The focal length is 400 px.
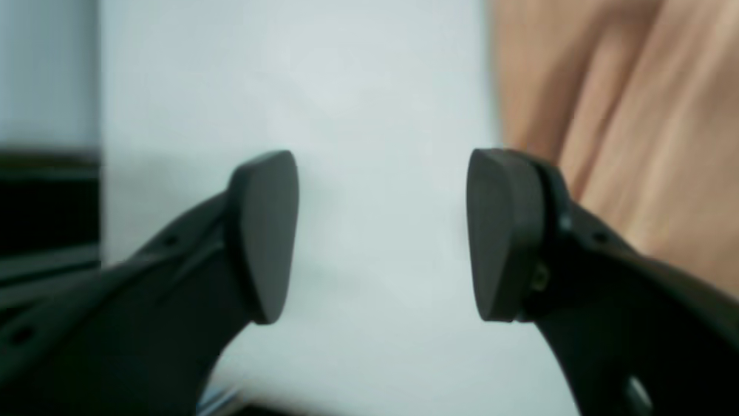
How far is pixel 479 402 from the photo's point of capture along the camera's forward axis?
20.0 cm

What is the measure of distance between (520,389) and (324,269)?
0.390 ft

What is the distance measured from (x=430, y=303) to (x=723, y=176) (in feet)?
0.46

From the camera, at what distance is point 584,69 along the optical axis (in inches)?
6.80

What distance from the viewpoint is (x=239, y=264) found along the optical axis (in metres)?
0.09

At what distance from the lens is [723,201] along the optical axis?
15.3 cm

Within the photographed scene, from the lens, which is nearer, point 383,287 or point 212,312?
point 212,312

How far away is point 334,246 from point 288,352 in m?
0.07

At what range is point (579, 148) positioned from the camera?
0.18 m

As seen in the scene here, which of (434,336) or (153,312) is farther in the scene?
(434,336)

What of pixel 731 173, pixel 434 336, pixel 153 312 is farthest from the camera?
pixel 434 336

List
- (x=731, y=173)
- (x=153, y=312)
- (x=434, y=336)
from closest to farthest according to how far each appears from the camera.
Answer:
(x=153, y=312) < (x=731, y=173) < (x=434, y=336)

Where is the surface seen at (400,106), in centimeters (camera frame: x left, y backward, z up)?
(-1.6, -20.7, 5.3)

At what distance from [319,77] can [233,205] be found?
156 mm

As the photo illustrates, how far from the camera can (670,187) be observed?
0.16 m

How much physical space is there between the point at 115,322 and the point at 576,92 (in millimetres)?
186

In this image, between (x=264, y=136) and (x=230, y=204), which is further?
(x=264, y=136)

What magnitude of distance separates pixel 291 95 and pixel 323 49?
0.03 m

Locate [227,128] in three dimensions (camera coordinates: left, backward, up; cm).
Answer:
(8.6, -25.0, 4.8)

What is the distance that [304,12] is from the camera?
0.22 m

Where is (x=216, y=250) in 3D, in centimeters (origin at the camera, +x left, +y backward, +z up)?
(3.0, -8.1, -0.8)

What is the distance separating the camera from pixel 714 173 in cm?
15.4

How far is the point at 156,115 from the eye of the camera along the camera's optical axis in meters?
0.28
